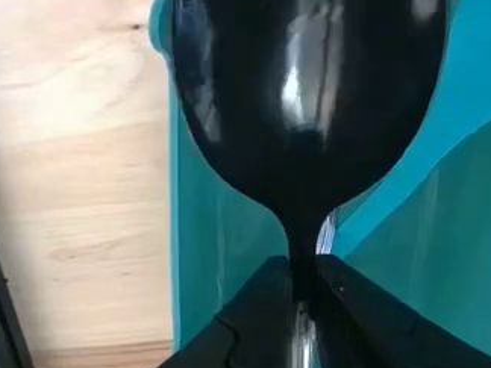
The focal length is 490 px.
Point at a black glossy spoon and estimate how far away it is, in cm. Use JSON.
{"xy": [311, 0], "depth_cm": 8.4}
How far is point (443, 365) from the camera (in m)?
0.061
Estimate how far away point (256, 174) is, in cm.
9.6
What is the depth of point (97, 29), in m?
0.165
